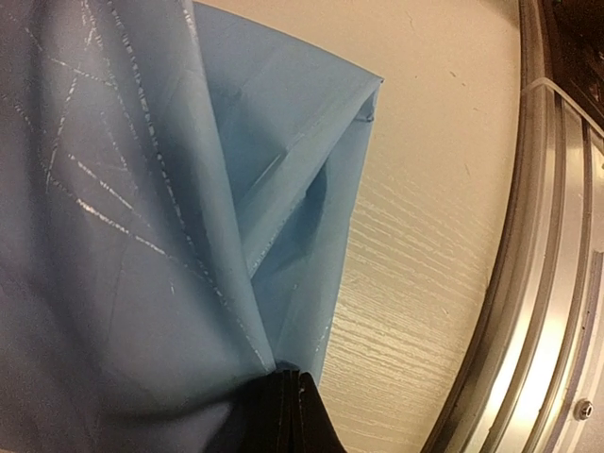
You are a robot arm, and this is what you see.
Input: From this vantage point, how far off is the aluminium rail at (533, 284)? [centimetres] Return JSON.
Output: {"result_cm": 11.0}
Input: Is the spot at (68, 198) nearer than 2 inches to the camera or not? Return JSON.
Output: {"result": false}
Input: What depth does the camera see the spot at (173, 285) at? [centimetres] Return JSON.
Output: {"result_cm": 9.3}
